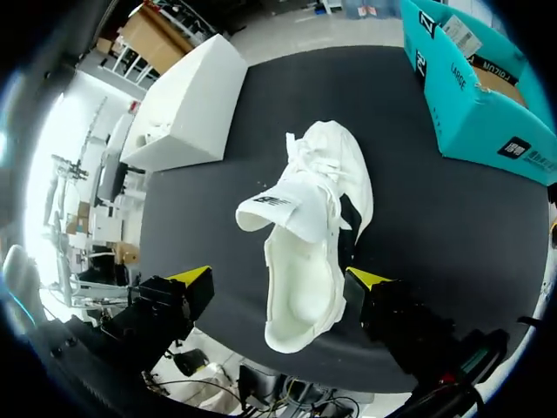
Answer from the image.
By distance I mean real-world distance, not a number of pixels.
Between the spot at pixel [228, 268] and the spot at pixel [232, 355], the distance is 1418 millimetres.
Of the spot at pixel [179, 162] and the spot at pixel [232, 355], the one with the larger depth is the spot at pixel [232, 355].
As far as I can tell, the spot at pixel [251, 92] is 378 millimetres from the camera.
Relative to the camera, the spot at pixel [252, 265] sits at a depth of 302 millimetres.
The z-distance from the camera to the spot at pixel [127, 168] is 1030 millimetres.
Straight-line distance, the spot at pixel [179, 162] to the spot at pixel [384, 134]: 444 millimetres.
